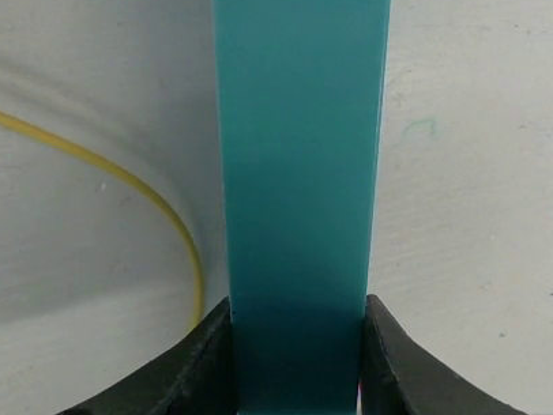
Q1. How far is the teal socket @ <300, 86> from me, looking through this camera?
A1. Roughly 10.0 cm.

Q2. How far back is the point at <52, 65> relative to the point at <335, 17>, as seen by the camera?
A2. Roughly 4.2 cm.

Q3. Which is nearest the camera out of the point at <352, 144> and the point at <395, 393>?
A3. The point at <395, 393>.

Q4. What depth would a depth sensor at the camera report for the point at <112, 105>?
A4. Roughly 14.4 cm.

